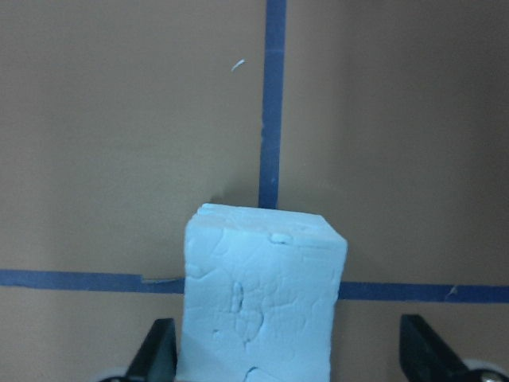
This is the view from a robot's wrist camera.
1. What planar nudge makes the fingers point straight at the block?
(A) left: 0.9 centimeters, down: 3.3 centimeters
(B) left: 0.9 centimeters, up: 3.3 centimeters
B
